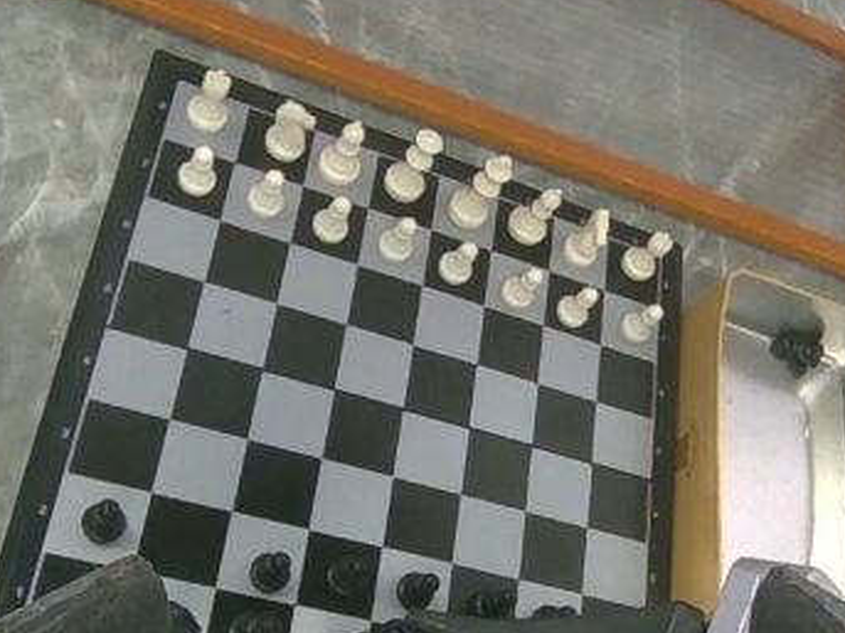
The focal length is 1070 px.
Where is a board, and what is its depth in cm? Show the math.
Position in the image: (314, 405)
Edge pixels: (62, 347), (672, 535)
Span in pixels = sqrt((672 - 62)^2 + (535 - 347)^2) = 638 px
Physical span ≈ 28.1 cm
Depth = focal length * physical span / span in pixels = 1070 * 28.1 / 638 = 47.1 cm
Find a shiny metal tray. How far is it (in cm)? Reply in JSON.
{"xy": [794, 442], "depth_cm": 57.8}
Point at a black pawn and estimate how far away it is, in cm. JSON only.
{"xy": [104, 520], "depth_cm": 39.5}
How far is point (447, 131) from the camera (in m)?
0.55
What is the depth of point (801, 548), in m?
0.55
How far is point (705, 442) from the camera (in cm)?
50.3
